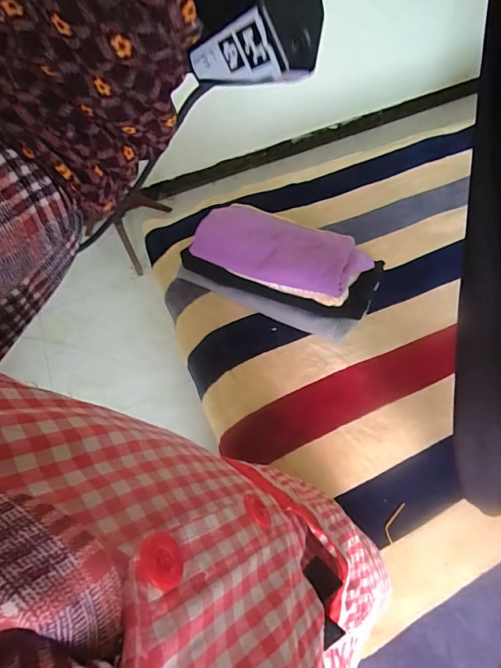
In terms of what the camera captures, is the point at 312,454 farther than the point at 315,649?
Yes

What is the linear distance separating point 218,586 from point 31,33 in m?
0.28

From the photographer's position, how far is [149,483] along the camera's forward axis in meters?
0.22

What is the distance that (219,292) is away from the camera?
40.68 inches

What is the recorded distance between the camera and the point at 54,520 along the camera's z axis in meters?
0.16

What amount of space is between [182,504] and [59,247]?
0.18m

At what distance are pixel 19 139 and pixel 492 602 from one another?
88.7 cm

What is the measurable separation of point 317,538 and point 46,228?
1.121 feet

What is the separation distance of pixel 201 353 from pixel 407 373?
20.34 inches

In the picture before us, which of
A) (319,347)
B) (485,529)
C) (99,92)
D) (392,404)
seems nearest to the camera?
(99,92)

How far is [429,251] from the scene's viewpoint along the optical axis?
3.425ft

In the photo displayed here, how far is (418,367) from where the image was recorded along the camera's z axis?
0.89m

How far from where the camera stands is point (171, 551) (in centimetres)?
19.0

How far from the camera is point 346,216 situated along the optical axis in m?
1.18

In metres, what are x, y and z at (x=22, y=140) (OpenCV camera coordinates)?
(-0.122, -0.105, 0.240)

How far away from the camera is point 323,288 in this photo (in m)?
0.87

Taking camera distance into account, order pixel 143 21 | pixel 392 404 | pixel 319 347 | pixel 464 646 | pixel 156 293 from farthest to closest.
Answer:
pixel 156 293
pixel 319 347
pixel 392 404
pixel 464 646
pixel 143 21

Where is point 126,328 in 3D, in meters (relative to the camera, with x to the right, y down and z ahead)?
(-0.461, -0.017, 1.614)

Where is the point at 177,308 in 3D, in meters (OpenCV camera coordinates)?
(-0.184, -0.063, 1.094)

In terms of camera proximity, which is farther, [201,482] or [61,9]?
[201,482]

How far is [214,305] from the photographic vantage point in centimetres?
104.4

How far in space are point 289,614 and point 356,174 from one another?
121.0 centimetres

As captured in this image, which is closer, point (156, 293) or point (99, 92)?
point (99, 92)
